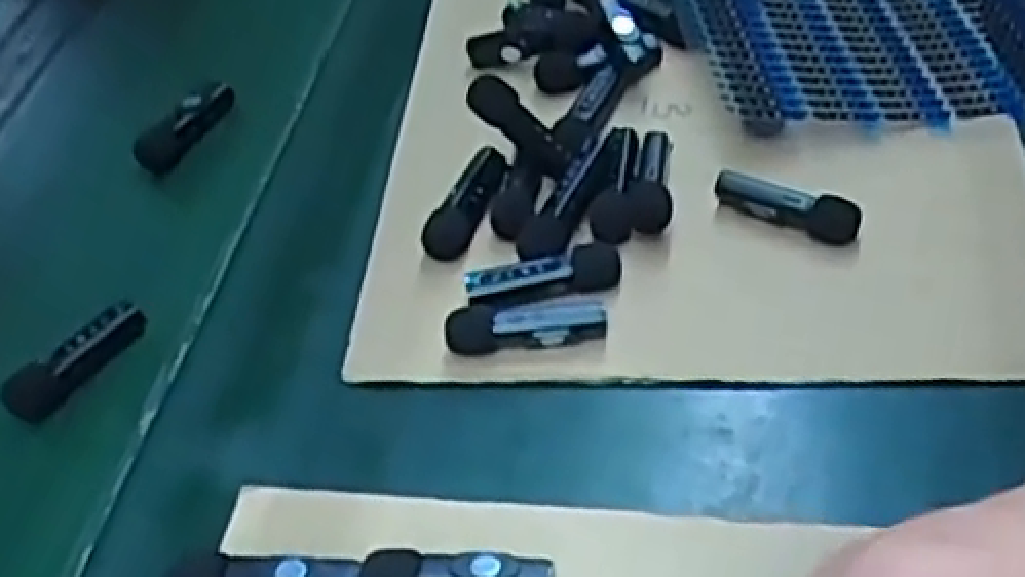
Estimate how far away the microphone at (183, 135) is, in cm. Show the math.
Opposite edges: (141, 167), (225, 82)
Real span across the line of sight ~ 6.1 cm
Span in the image = sqrt((225 - 141)**2 + (167 - 82)**2) = 120 px
Focal length ~ 1150 px
Depth = focal length * real span / span in the image = 1150 * 6.1 / 120 = 58.5 cm
